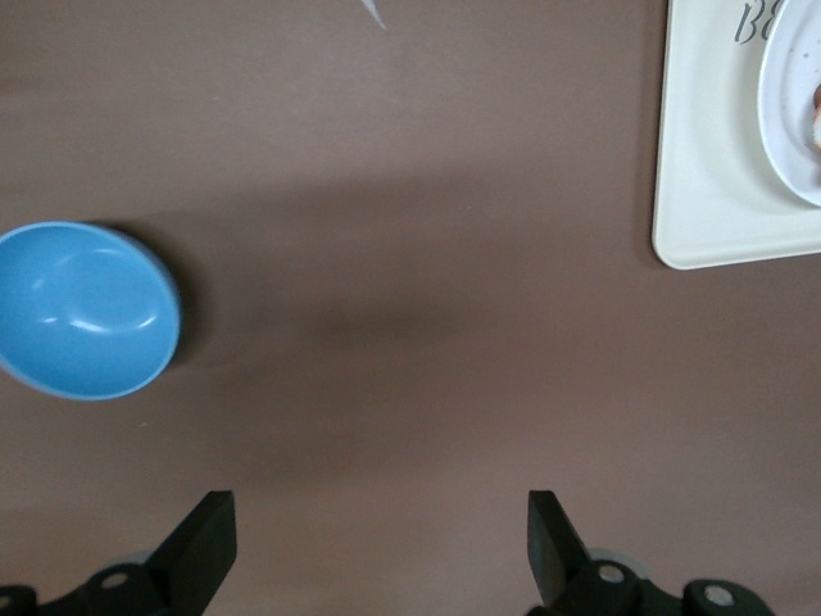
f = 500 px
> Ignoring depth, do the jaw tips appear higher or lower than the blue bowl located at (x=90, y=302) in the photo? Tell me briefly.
The jaw tips are lower in the photo.
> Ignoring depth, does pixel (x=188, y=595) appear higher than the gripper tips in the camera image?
No.
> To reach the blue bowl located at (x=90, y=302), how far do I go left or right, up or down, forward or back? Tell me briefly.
The fingertips need to go 248 mm to the left, 51 mm up and 232 mm forward.
